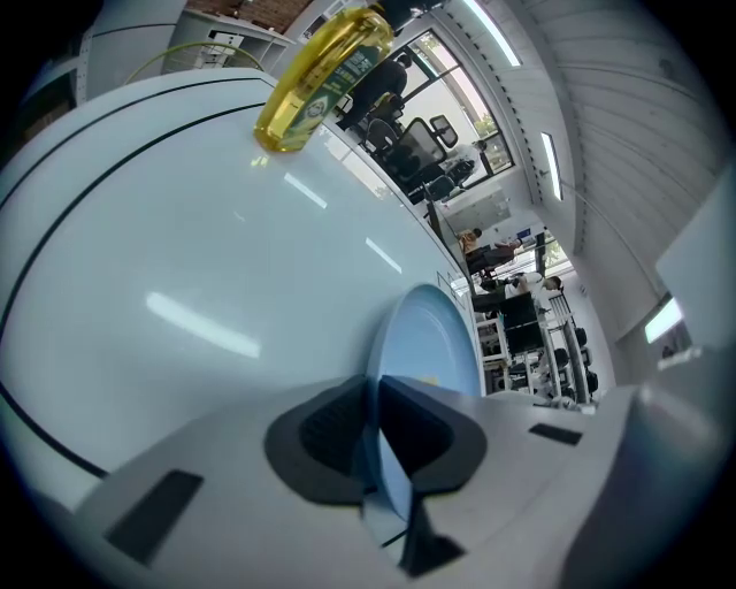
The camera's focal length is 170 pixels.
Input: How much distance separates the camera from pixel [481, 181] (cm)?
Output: I'd say 353cm.
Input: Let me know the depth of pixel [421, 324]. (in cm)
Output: Roughly 19cm.
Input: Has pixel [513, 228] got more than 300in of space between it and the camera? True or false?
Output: False
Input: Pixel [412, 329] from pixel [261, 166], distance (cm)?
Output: Around 21cm, point to point.
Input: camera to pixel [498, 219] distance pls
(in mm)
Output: Maybe 3741mm.
